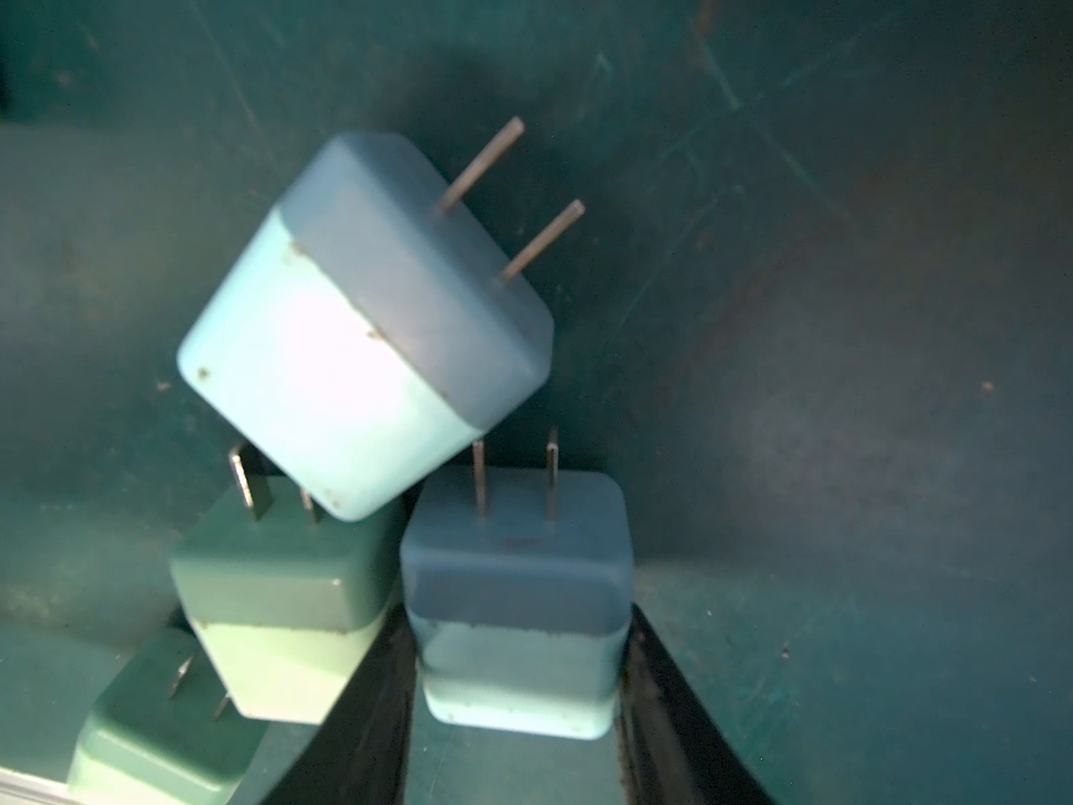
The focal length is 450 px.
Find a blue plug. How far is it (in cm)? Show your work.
Pixel: (518, 607)
Opposite edges: (404, 597), (632, 597)
Apparent span = 632 - 404 = 228 px
Physical span: about 4.0 cm
Distance from the camera = focal length * physical span / apparent span = 450 * 4.0 / 228 = 7.9 cm
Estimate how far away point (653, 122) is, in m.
0.07
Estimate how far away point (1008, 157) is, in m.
0.07
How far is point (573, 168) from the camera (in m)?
0.08
